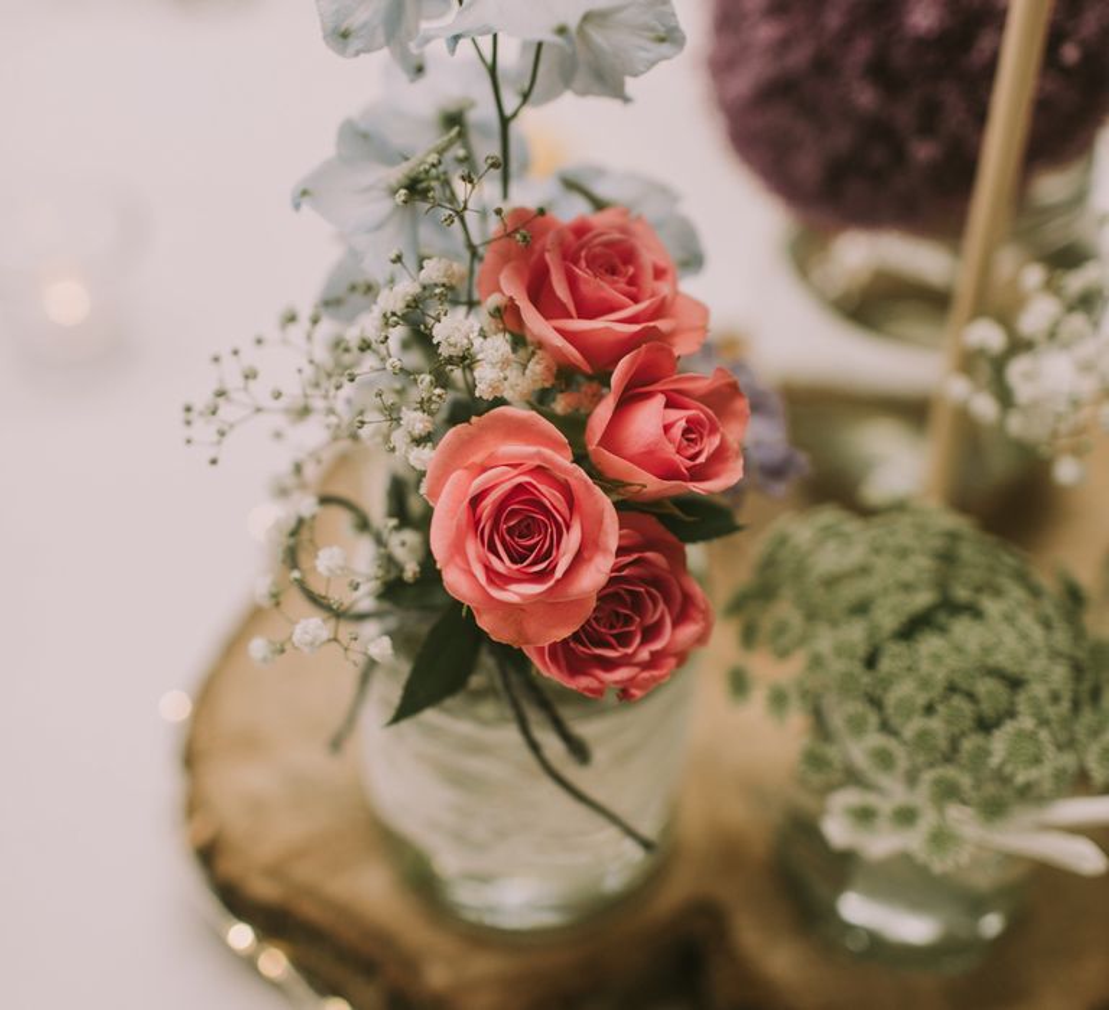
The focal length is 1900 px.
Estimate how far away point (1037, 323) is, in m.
0.503
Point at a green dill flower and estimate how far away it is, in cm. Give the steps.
Location: (930, 670)
Edges: (768, 537), (1075, 791)
Apparent span = sqrt((1075 - 768)**2 + (791 - 537)**2) = 398 px
Actual span ~ 10.0 cm
Depth = focal length * actual span / apparent span = 1900 * 10.0 / 398 = 47.7 cm
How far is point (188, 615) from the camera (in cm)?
66.8
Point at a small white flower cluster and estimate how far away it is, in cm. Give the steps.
Location: (318, 639)
Edges: (247, 645), (392, 642)
Apparent span = sqrt((392 - 247)**2 + (645 - 642)**2) = 145 px
Actual span ~ 3.0 cm
Depth = focal length * actual span / apparent span = 1900 * 3.0 / 145 = 39.3 cm
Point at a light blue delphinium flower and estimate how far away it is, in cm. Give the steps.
Location: (397, 162)
Edges: (348, 246), (475, 61)
Apparent span = sqrt((475 - 348)**2 + (246 - 61)**2) = 224 px
Actual span ~ 5.0 cm
Depth = focal length * actual span / apparent span = 1900 * 5.0 / 224 = 42.4 cm
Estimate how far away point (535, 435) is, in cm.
37.9
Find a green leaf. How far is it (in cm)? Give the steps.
Location: (441, 662)
Edges: (393, 725), (471, 613)
Apparent span = sqrt((471 - 393)**2 + (725 - 613)**2) = 136 px
Actual span ~ 3.0 cm
Depth = focal length * actual span / apparent span = 1900 * 3.0 / 136 = 41.9 cm
